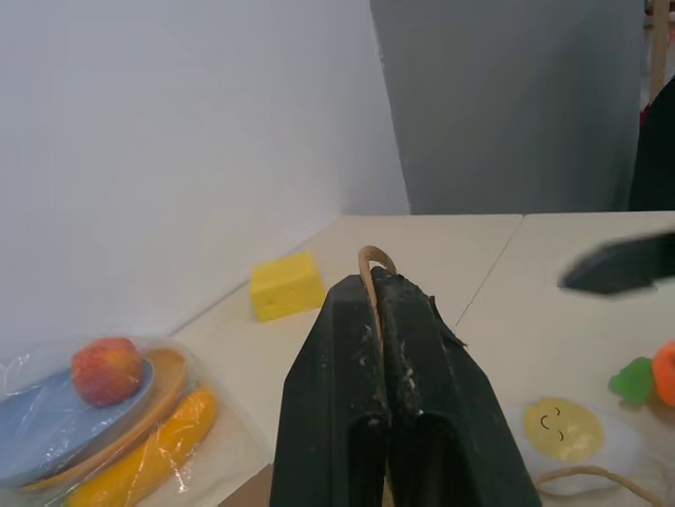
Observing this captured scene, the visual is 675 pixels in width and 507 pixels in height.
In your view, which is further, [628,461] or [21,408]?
[21,408]

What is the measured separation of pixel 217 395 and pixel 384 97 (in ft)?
2.54

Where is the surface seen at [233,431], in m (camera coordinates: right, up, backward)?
(-0.102, -0.170, -0.395)

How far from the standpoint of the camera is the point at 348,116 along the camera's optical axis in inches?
34.98

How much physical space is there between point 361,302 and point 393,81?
0.93m

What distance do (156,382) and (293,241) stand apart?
42.7 cm

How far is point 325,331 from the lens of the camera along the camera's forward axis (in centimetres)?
7.1

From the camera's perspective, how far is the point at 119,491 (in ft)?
1.09

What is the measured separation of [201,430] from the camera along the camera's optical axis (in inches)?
15.50

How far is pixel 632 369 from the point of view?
33.4cm

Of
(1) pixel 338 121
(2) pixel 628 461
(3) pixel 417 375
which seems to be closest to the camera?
(3) pixel 417 375

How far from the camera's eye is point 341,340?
6.7cm

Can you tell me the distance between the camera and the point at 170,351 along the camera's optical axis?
51.6 centimetres

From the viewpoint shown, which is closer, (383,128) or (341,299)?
(341,299)

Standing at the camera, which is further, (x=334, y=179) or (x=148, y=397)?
(x=334, y=179)

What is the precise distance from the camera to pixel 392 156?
3.307 ft

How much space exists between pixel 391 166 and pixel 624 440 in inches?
31.92

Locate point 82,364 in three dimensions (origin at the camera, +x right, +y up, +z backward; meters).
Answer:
(-0.274, -0.118, -0.435)

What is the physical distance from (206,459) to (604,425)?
0.32 metres

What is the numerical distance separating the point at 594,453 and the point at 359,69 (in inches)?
32.80

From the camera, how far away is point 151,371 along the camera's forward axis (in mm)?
458

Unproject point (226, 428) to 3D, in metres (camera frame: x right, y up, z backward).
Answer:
(-0.110, -0.169, -0.400)

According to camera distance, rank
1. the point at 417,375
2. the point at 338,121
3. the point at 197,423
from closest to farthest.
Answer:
1. the point at 417,375
2. the point at 197,423
3. the point at 338,121
